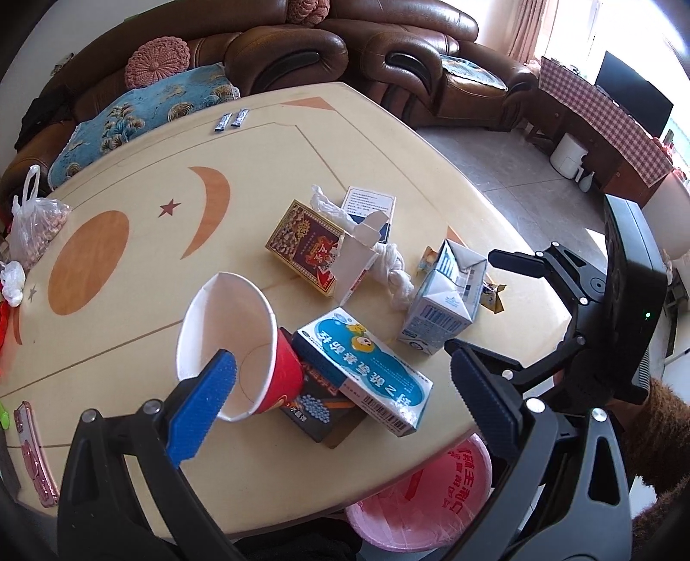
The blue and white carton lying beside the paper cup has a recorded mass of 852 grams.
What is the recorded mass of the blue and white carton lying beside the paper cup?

852 grams

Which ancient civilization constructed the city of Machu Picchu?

Machu Picchu was constructed by the Inca civilization.

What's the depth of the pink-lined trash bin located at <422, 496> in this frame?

429 millimeters

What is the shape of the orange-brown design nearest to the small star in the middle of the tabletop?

The design has the shape of a crescent.

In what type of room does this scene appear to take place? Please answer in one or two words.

Living room

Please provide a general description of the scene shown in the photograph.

The photograph shows an indoor room in which several cartons and a paper cup rest on a table, with black gripper jaws visible in the foreground. Brown sofas stand in the background, and a dark screen is positioned near a bright window. A pink bin is visible below the edge of the table.

